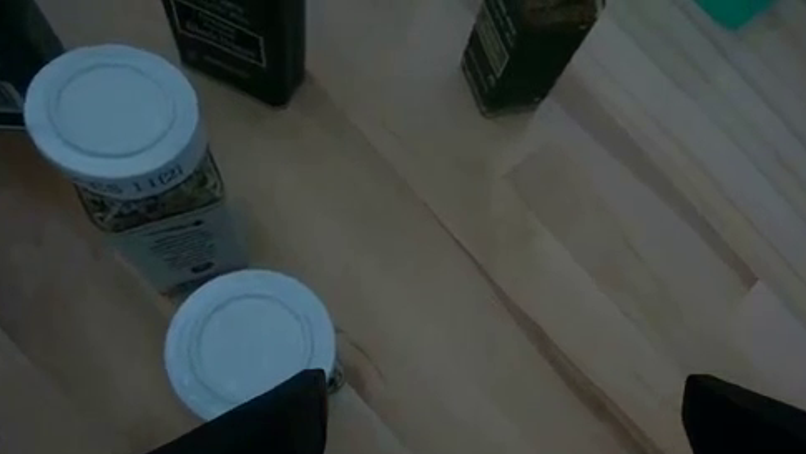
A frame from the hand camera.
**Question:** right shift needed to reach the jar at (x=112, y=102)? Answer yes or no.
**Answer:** No.

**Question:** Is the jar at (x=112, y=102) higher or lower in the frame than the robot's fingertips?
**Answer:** In the frame, the jar at (x=112, y=102) appears higher than the robot's fingertips.

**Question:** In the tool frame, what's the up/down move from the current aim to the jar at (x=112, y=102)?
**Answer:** Around 5.4 cm up, I think.

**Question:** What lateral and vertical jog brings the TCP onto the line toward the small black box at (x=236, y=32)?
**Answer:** Jog 11.3 cm to the left and 8.3 cm up.

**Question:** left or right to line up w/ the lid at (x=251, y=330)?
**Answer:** Should be left.

